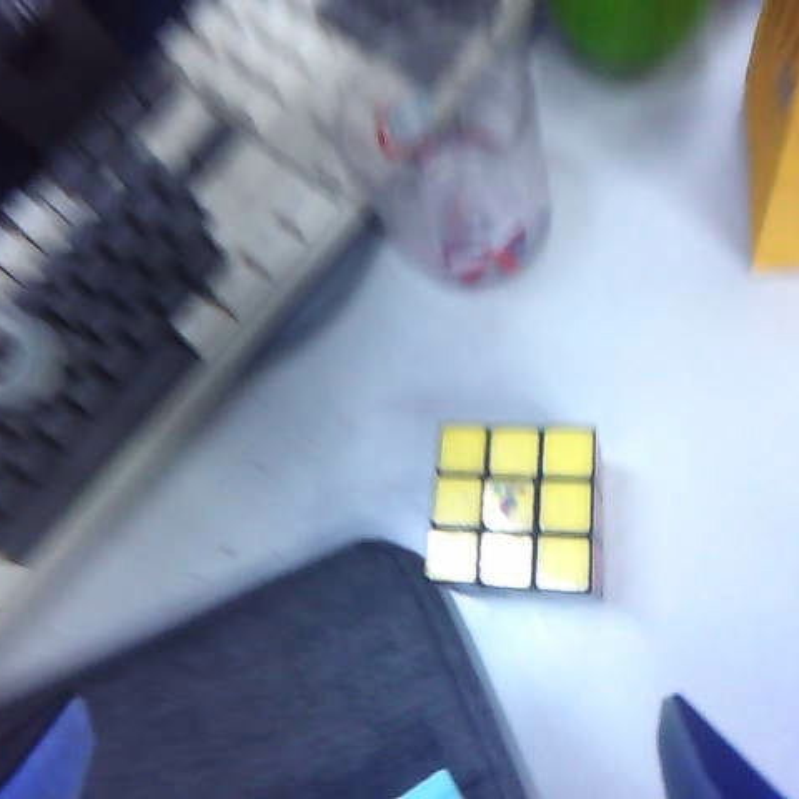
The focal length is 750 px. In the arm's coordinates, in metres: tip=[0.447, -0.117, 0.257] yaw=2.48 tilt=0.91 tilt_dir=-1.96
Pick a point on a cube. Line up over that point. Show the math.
Cube: at (511, 530)
Where the gripper would land: (598, 697)
Error right in the picture ~ -0.018 m
Error up in the picture ~ 0.053 m
Picture right, in the arm's axes = (cos(yaw), sin(yaw)) = (cos(2.48), sin(2.48)) = (-0.789, 0.614)
Picture up, in the arm's axes = (-sin(yaw), cos(yaw)) = (-0.614, -0.789)
Move = error right * picture right + error up * picture up = -0.018 * (-0.789, 0.614) + 0.053 * (-0.614, -0.789) = (-0.018, -0.053) m
New position = tip + move = (0.447, -0.117) + (-0.018, -0.053) = (0.429, -0.170) m
Length of the move = sqrt((-0.018)**2 + (-0.053)**2) = 0.056 m
Lined up to begin with (within 0.02 m)? 0.056 >= 0.02, so no
